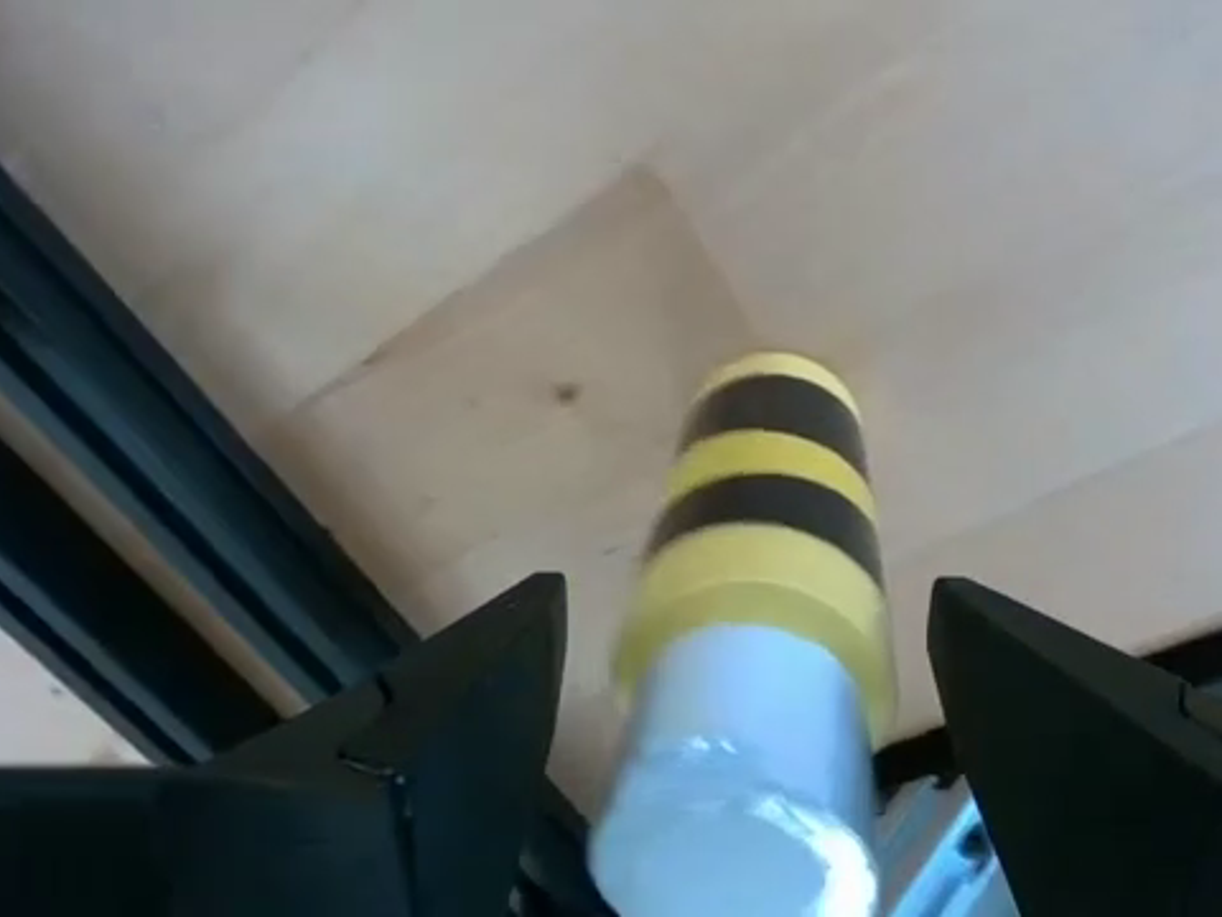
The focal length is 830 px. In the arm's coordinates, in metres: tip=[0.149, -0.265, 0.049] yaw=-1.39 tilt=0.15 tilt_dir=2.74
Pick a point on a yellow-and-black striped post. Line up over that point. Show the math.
Yellow-and-black striped post: at (762, 520)
Going straight down, the gripper lands at: (745, 610)
Gap right in the picture ≈ 0.001 m
Gap up in the picture ≈ 0.017 m
Picture right, in the arm's axes = (cos(yaw), sin(yaw)) = (cos(-1.39), sin(-1.39)) = (0.180, -0.984)
Picture up, in the arm's axes = (-sin(yaw), cos(yaw)) = (0.984, 0.180)
Move = gap right * picture right + gap up * picture up = 0.001 * (0.180, -0.984) + 0.017 * (0.984, 0.180) = (0.017, 0.002) m
Target = tip + move = (0.149, -0.265) + (0.017, 0.002) = (0.166, -0.263) m
Distance to move = sqrt(0.017^2 + 0.002^2) = 0.017 m
Lined up already (within 0.02 m)? 0.017 < 0.02, so yes
